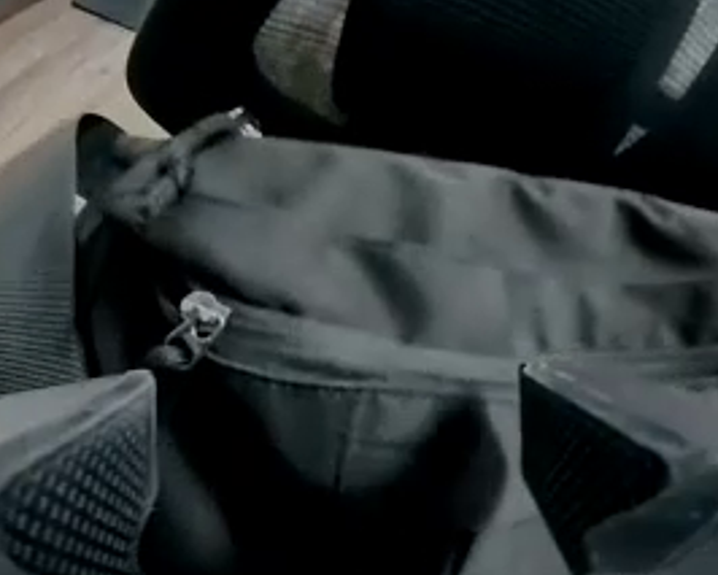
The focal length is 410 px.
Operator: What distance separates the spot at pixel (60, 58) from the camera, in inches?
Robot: 26.5
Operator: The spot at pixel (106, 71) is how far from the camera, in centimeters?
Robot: 72.0
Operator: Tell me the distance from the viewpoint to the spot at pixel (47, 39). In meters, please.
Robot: 0.673
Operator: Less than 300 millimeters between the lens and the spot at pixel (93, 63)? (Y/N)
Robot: N
